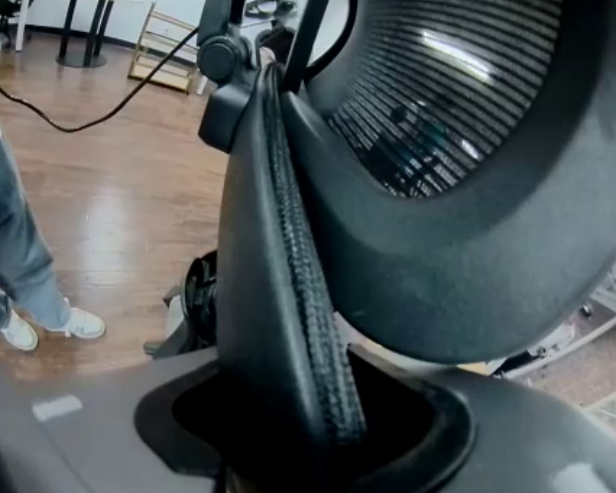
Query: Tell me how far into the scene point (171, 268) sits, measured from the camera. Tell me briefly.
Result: That's 102 centimetres.
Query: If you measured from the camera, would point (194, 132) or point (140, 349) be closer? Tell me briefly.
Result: I'd say point (140, 349).
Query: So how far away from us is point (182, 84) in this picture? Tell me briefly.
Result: Close to 185 centimetres.
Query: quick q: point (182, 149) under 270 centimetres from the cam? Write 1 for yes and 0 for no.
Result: 1
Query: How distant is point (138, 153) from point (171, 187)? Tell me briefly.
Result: It comes to 38 centimetres.
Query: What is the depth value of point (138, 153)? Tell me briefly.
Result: I'd say 121 centimetres.
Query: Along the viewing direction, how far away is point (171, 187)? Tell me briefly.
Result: Roughly 127 centimetres from the viewpoint.
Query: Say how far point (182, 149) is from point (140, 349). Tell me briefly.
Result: Best guess: 144 centimetres.
